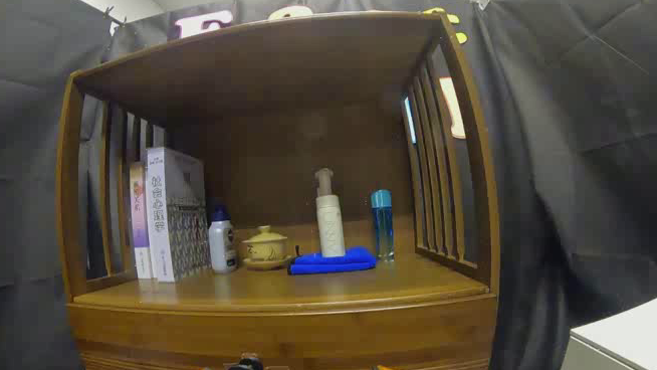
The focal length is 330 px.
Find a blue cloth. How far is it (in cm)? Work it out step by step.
Pixel: (307, 264)
Edge pixels: (291, 264), (374, 257)
Apparent span = sqrt((374 - 291)^2 + (264 - 257)^2) = 83 px
True span ≈ 13.1 cm
Distance = focal length * true span / apparent span = 330 * 13.1 / 83 = 52.1 cm
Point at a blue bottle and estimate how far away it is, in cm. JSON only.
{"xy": [380, 199], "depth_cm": 55.7}
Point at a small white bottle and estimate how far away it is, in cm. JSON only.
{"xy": [325, 202], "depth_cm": 58.8}
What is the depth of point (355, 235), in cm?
66.2
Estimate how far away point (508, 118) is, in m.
0.974
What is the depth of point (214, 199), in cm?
70.0
